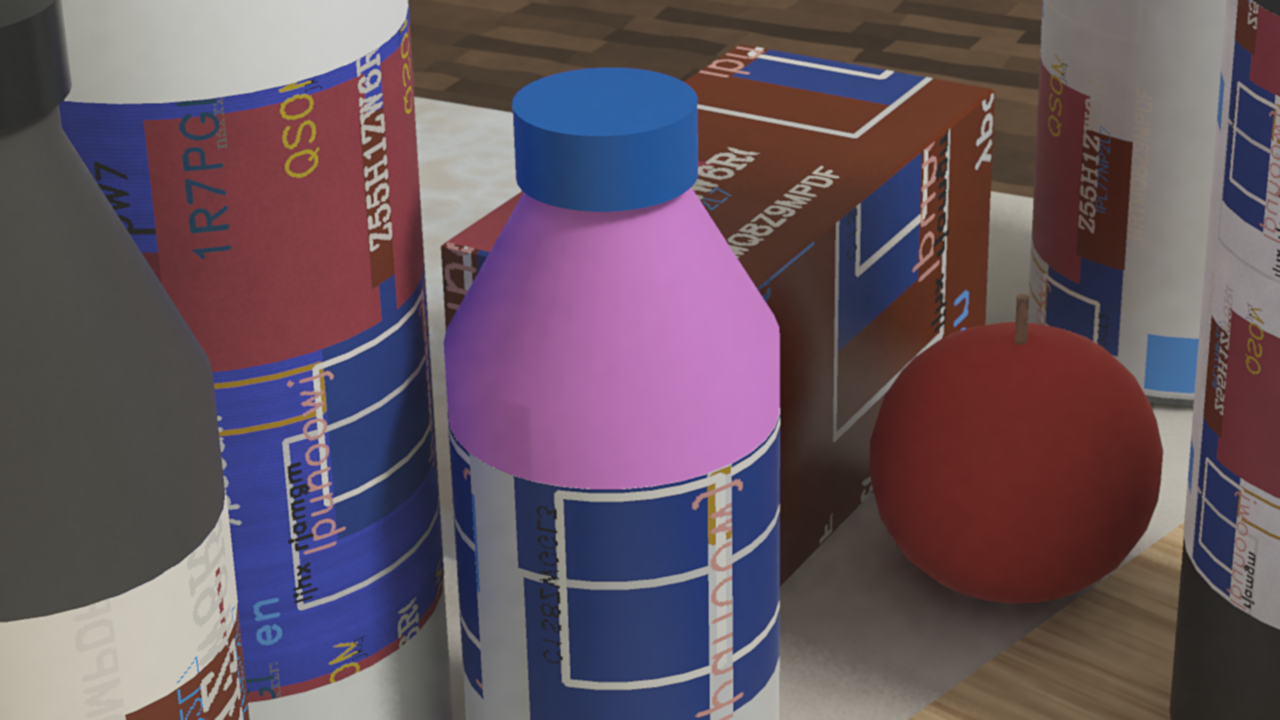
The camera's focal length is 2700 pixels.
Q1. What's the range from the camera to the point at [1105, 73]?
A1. ~60.3 cm

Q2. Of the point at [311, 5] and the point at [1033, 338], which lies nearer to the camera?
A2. the point at [311, 5]

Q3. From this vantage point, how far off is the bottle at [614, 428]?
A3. ~43.3 cm

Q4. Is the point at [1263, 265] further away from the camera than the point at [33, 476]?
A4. yes

